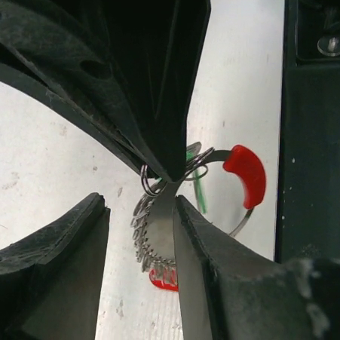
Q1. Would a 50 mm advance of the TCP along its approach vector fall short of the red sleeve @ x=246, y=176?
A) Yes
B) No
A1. B

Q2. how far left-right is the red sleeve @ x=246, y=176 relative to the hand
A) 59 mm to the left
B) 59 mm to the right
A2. B

